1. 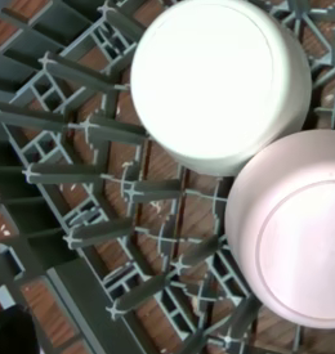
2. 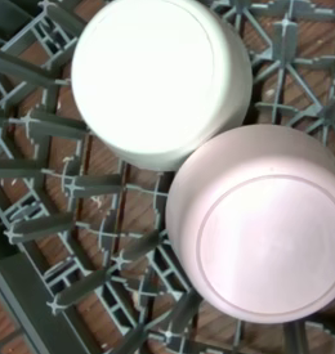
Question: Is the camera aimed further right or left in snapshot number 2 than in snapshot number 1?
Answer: right

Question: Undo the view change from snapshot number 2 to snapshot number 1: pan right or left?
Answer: right

